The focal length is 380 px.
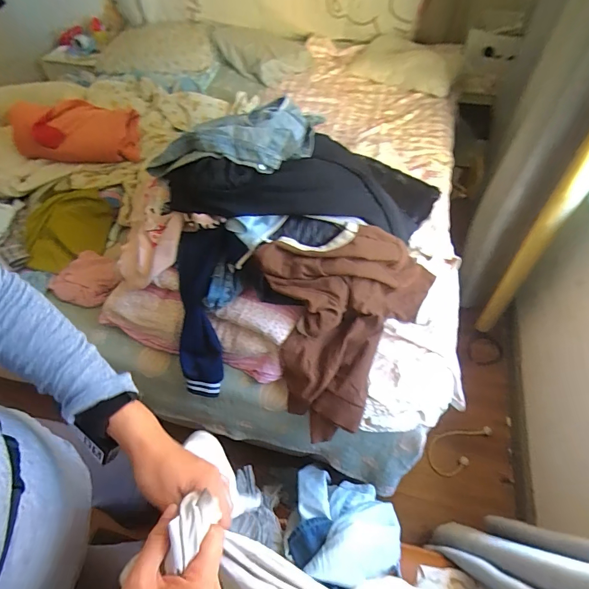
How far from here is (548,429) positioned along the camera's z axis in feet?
4.17

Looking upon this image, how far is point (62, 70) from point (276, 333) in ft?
6.79

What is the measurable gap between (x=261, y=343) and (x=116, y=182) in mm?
831

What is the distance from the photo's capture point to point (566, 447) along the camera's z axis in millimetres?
1188

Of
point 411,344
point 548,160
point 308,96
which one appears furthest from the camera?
point 308,96

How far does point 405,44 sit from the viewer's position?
2.01 m

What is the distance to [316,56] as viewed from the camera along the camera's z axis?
6.748 feet

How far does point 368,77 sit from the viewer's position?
1.78 meters

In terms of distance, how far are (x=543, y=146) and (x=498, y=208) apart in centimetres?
25.2

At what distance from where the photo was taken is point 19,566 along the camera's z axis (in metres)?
0.32

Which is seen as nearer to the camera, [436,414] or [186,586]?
[186,586]

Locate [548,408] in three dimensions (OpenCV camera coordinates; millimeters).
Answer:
(844, 383, 1298)

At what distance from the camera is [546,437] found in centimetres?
126.8

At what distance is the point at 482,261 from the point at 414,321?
680mm

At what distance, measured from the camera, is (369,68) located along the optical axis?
71.41 inches

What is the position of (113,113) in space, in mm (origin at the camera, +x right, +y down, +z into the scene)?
(-636, -632, 1307)

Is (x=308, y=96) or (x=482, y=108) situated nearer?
(x=308, y=96)

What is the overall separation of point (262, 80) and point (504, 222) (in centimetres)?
130.3

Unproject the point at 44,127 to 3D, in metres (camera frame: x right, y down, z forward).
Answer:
(-0.847, -0.563, 1.251)

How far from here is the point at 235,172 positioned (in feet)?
2.71

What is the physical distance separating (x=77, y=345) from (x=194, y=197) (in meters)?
0.50

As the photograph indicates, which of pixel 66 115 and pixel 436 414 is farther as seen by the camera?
pixel 66 115

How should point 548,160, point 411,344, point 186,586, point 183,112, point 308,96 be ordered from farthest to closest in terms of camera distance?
point 308,96
point 183,112
point 548,160
point 411,344
point 186,586
